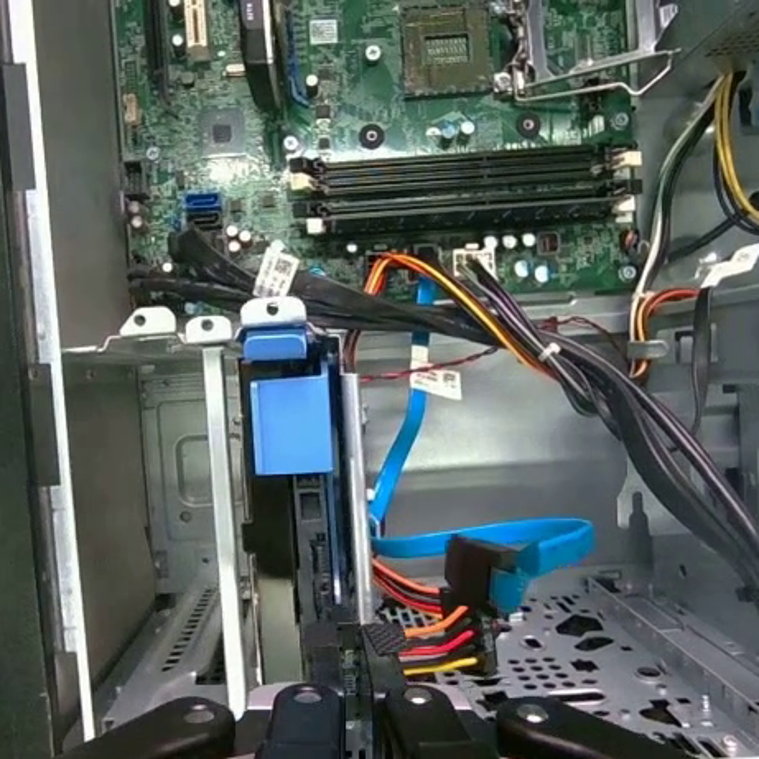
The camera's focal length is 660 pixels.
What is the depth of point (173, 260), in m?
0.310
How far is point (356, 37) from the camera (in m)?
0.311
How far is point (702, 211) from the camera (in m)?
0.319
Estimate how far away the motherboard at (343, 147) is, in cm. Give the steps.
Real size ≈ 24.1 cm
Edge pixels: (122, 147), (633, 147)
Size in the image = 633 − 122 = 511 px
Distance = focal length × real size / size in the image = 660 × 24.1 / 511 = 31.1 cm
